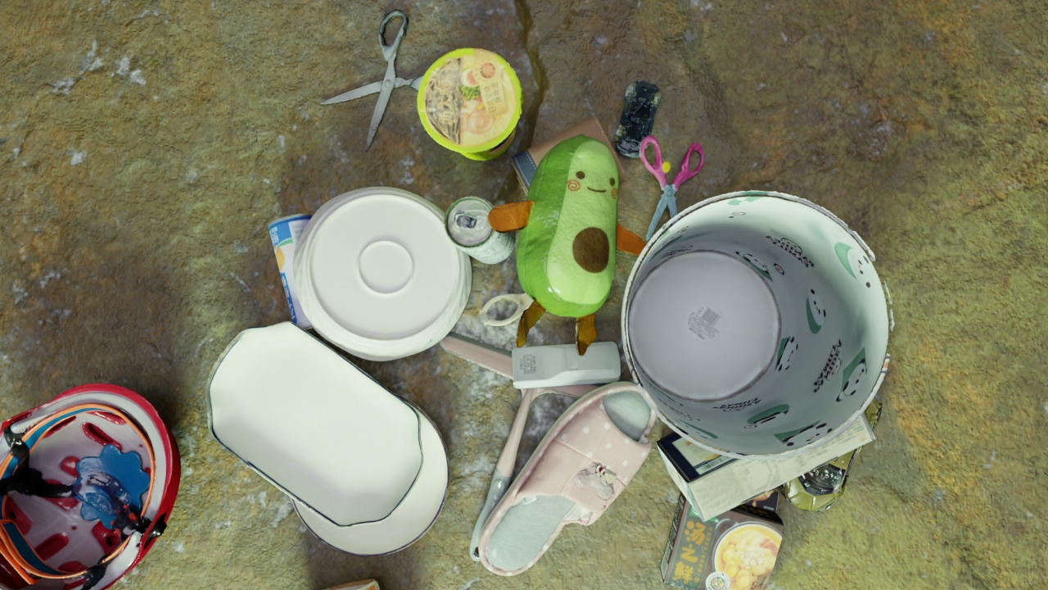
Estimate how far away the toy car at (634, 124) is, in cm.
88.3
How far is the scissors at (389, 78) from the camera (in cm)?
91.4
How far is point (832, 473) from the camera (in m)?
0.83
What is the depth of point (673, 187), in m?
0.87
